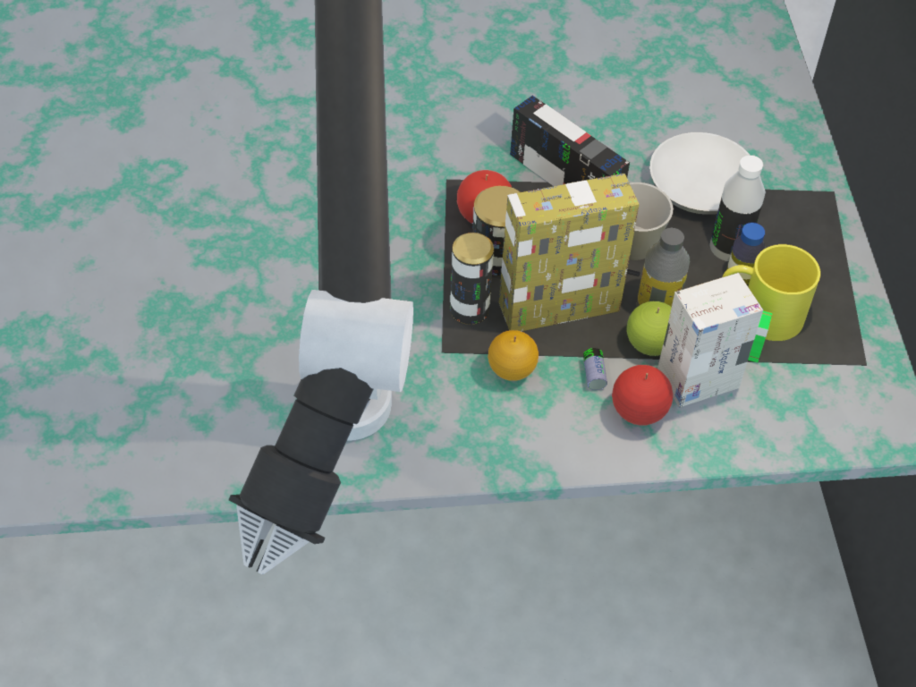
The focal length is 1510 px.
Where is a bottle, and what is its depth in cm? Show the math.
Location: (664, 268)
Edges: (644, 265), (686, 273)
Apparent size = √((686 - 644)² + (273 - 265)²) = 43 px
Actual size ≈ 5.5 cm
Distance from the camera = focal length × actual size / apparent size = 1510 × 5.5 / 43 = 193.1 cm
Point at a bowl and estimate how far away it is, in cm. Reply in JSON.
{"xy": [695, 169], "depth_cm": 221.8}
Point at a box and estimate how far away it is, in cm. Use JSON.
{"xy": [559, 147], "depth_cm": 212.7}
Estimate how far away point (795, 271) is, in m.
2.03
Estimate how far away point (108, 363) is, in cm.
197.8
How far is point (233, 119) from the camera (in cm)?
226.0
